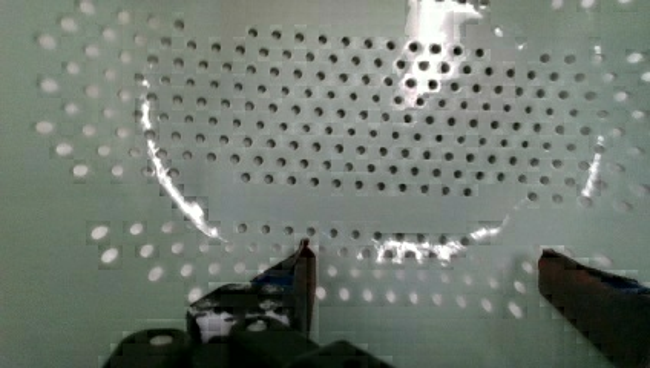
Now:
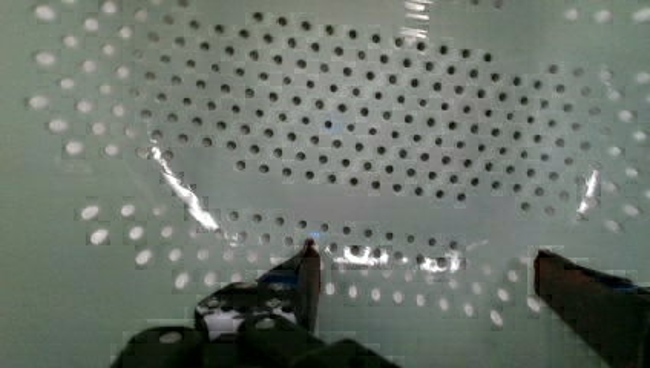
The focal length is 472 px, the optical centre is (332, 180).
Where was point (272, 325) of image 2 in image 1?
on the gripper
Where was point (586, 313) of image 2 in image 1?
on the gripper
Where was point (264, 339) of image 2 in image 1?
on the gripper
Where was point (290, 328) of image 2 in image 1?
on the gripper
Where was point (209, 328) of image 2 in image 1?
on the gripper
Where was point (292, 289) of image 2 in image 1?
on the gripper
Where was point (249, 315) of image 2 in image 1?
on the gripper
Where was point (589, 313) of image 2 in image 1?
on the gripper
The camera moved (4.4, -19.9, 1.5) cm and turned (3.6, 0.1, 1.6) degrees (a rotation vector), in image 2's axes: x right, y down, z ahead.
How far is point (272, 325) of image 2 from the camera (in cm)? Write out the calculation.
In image 1: it moves with the camera, so can't triangulate
Estimated depth ~ 10.3 cm
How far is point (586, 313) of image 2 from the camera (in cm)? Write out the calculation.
In image 1: it moves with the camera, so can't triangulate
Estimated depth ~ 14.1 cm
